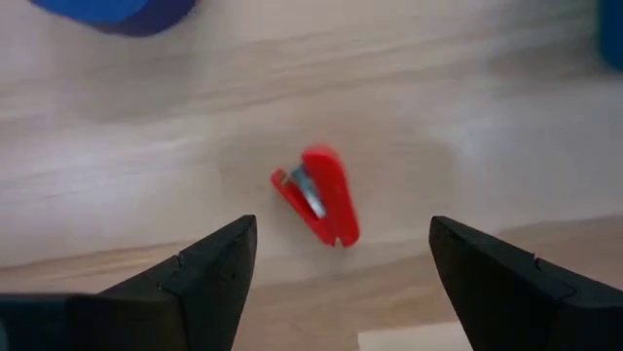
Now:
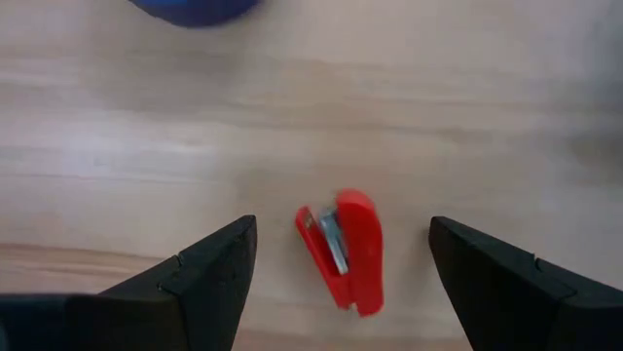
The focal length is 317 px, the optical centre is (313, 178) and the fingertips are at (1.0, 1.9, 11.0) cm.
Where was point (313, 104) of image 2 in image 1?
[265, 80]
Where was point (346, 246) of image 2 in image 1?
[317, 191]
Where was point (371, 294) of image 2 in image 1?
[348, 226]
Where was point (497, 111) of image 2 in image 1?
[424, 50]
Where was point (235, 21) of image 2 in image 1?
[178, 23]
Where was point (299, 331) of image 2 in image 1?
[298, 276]
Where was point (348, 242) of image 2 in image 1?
[318, 187]
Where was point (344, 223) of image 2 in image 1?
[311, 172]
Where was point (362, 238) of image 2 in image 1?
[329, 180]
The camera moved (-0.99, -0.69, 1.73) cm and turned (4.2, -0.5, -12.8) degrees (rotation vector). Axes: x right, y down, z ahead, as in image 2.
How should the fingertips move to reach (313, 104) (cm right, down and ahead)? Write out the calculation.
In image 1: (265, 80)
Lens distortion: small
Without the rotation = (265, 80) rotated by (-4.2, 0.5, 12.8) degrees = (289, 97)
Shift in x = 289 - 313 = -24 px
Pixels from centre = 289 - 313 = -24 px
Depth = (focal length * move right - pixels from centre * move ahead) / shift = (317 * (-0.99) - (-24) * 1.73) / (-24) = (-313.83 - (-41.52)) / (-24) = -272.31 / (-24) = 11.3 cm
Right of the camera = (x - centre x) * depth / focal length = (313 - 313) * 11.3 / 317 = 0.0 cm
Down from the camera = (y - centre y) * depth / focal length = (104 - 178) * 11.3 / 317 = -2.6 cm
Offset = (right, down, depth) - fingertips = (0.0, -2.6, 11.3) - (1.0, 1.9, 11.0) = (-1.0, -4.5, 0.3) cm
Between the fingers? no
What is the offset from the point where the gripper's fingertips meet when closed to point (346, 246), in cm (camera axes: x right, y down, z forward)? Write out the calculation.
In image 1: (317, 191)
Lens distortion: small
Without the rotation = (317, 191) rotated by (-4.2, 0.5, 12.8) degrees = (314, 215)
Shift in x = 314 - 346 = -32 px
Pixels from centre = 314 - 313 = 1 px
Depth = (focal length * move right - pixels from centre * move ahead) / shift = (317 * (-0.99) - 1 * 1.73) / (-32) = (-313.83 - 1.73) / (-32) = -315.56 / (-32) = 9.9 cm
Right of the camera = (x - centre x) * depth / focal length = (346 - 313) * 9.9 / 317 = 1.0 cm
Down from the camera = (y - centre y) * depth / focal length = (246 - 178) * 9.9 / 317 = 2.1 cm
Offset = (right, down, depth) - fingertips = (1.0, 2.1, 9.9) - (1.0, 1.9, 11.0) = (0.0, 0.2, -1.1) cm
Between the fingers? yes
